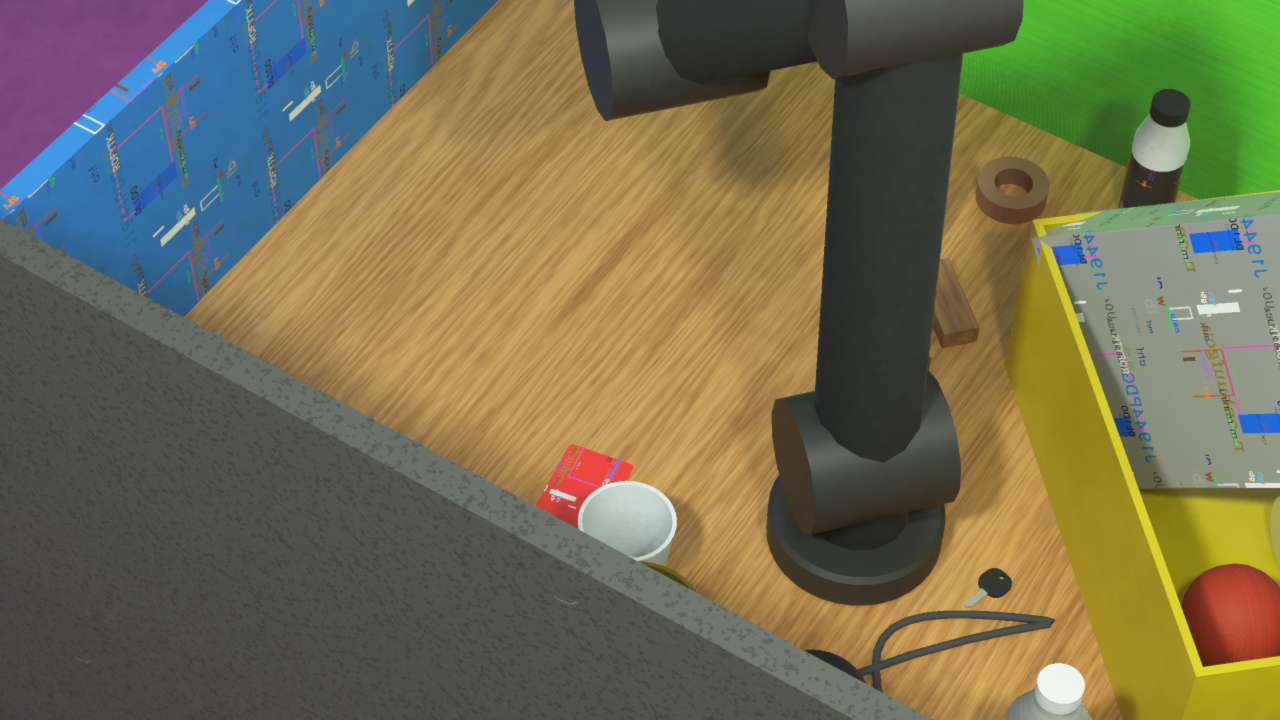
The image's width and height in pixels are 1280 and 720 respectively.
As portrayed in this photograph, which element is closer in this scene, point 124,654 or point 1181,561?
point 124,654

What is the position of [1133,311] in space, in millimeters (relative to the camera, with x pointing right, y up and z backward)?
(355, 35, -1842)

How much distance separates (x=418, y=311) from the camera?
2051 millimetres

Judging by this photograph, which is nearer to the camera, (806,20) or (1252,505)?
(806,20)

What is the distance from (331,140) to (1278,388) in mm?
808

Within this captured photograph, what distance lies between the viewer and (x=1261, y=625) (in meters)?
1.784

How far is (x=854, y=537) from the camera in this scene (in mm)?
1854

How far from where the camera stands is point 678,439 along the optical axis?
6.473ft

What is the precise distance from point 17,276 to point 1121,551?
31.34 inches

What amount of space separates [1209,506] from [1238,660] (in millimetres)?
174

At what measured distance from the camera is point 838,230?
1646 millimetres

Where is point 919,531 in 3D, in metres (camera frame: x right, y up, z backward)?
(0.205, -0.126, -1.878)

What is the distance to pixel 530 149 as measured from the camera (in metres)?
2.165

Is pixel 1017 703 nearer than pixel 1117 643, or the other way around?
pixel 1017 703

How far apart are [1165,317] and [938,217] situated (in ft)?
0.884

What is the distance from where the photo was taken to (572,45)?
2.245 m

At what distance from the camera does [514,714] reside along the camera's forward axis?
4.582ft
